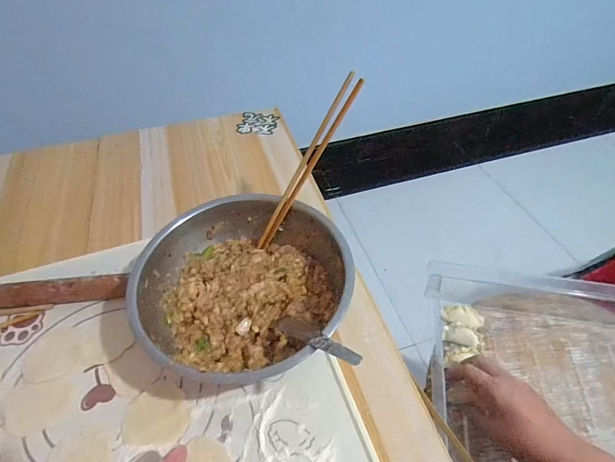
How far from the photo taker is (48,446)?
35.6 centimetres

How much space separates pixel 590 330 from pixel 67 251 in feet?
2.43

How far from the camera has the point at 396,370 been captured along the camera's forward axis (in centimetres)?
40.1

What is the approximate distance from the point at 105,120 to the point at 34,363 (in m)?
1.17

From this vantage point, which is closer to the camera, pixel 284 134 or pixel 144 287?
pixel 144 287

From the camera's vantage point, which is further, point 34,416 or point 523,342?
point 523,342

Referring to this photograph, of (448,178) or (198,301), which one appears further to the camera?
(448,178)

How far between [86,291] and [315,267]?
0.28m

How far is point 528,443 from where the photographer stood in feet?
1.20

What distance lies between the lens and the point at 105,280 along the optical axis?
17.67 inches

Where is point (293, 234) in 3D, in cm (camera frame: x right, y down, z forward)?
(-1.9, 0.4, 49.6)

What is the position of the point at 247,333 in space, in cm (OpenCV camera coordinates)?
(-6.7, 11.4, 41.4)

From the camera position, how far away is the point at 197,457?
34.3cm

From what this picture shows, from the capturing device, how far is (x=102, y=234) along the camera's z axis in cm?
54.2

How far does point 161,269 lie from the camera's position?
43.3 centimetres

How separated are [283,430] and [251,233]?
237mm

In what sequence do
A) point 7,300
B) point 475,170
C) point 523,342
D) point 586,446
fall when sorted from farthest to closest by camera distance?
point 475,170
point 523,342
point 7,300
point 586,446

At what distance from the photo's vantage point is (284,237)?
0.50 meters

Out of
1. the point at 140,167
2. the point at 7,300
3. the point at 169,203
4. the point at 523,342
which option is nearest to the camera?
the point at 7,300

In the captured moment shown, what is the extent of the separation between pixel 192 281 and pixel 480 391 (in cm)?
35.2

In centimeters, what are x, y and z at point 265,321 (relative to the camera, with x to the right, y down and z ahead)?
(-4.8, 10.3, 42.4)

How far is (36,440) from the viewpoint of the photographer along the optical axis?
360mm

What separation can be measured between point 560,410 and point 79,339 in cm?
58.1
